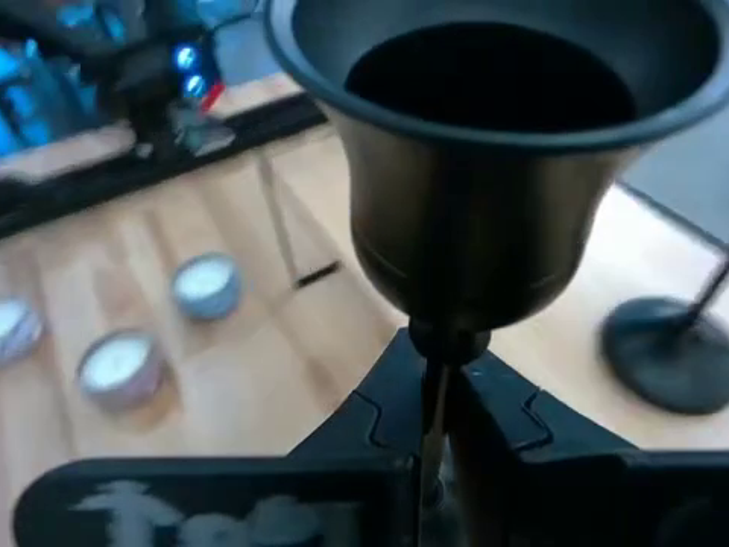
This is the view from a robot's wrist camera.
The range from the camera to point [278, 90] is 78.8 cm.
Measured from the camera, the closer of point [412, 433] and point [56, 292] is point [412, 433].
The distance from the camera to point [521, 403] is 7.1 cm.
